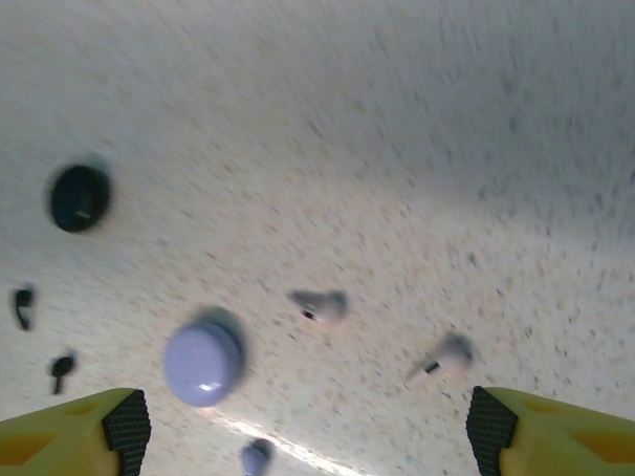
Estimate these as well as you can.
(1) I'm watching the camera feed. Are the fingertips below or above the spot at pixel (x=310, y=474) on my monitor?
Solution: Above
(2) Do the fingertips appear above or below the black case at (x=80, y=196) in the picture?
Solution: Below
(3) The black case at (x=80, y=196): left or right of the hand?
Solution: Left
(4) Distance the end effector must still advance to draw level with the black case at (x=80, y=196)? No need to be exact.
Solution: 20 cm
